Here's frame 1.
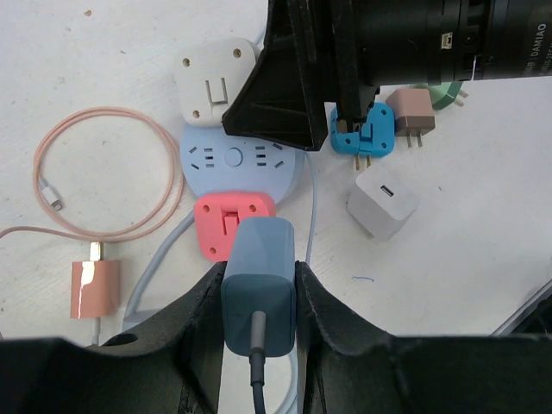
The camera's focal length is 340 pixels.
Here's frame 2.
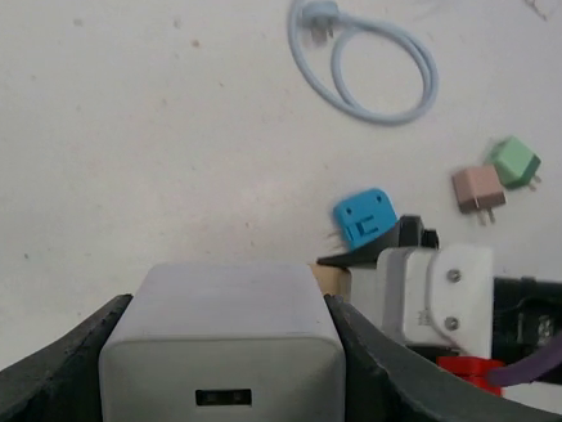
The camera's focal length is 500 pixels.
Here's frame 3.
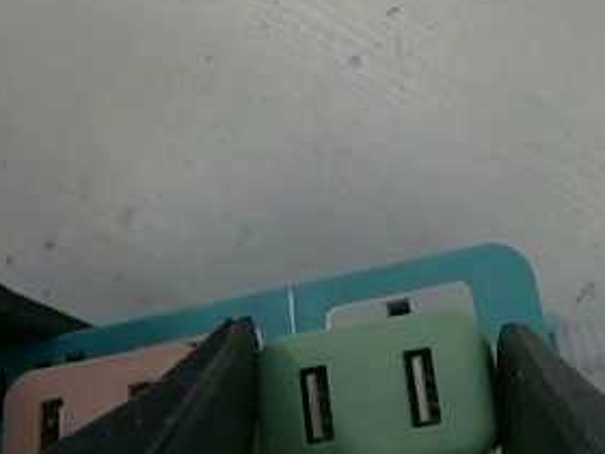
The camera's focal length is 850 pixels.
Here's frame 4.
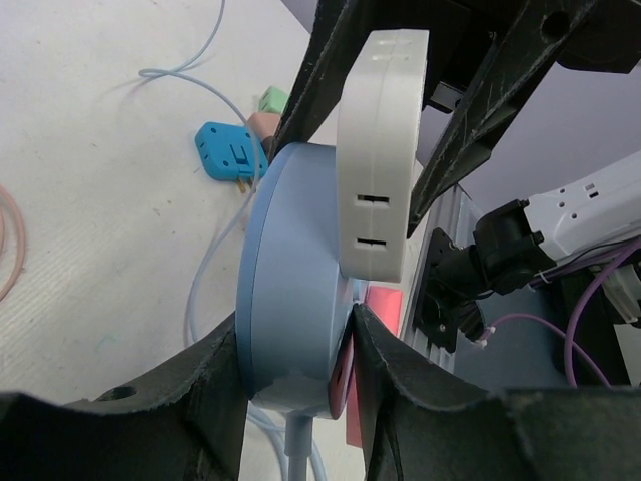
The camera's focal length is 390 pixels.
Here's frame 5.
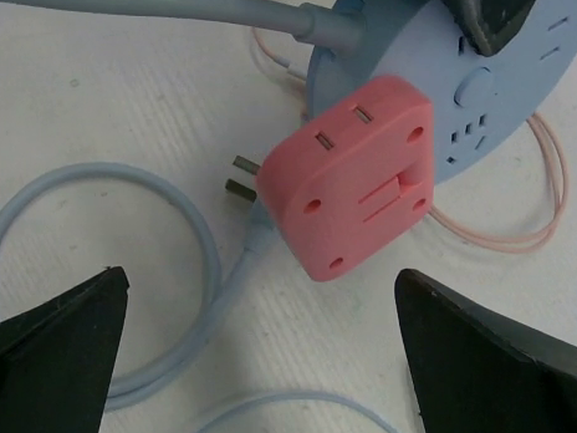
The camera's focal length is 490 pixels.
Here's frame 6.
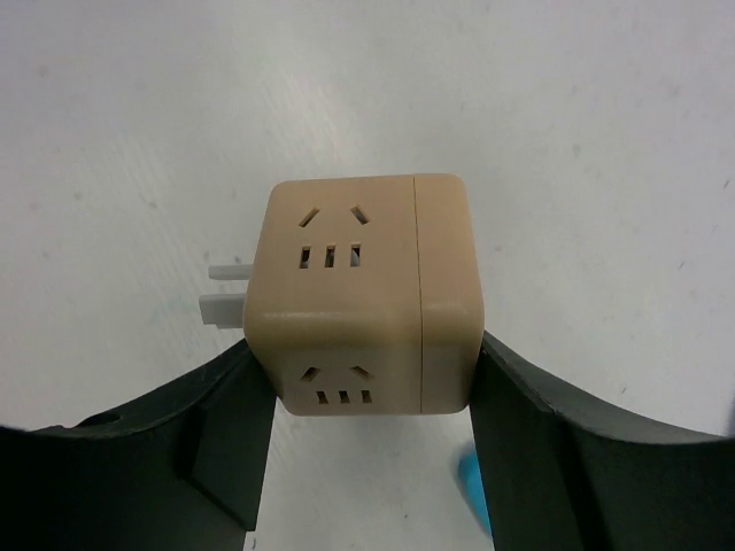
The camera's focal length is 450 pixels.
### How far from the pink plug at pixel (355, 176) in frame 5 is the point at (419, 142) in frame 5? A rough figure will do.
around 2 centimeters

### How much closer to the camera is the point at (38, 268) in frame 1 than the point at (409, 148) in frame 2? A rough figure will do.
26 centimeters

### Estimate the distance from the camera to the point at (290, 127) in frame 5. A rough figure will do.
around 29 centimeters

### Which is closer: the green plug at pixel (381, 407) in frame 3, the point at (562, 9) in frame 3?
the green plug at pixel (381, 407) in frame 3

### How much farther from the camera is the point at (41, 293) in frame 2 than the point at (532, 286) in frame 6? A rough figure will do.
15 centimeters

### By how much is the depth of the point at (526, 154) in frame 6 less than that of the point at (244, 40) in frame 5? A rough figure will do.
4 centimeters

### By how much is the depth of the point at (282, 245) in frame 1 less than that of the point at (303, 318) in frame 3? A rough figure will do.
6 centimeters

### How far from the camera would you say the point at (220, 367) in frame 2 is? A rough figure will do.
around 10 centimeters

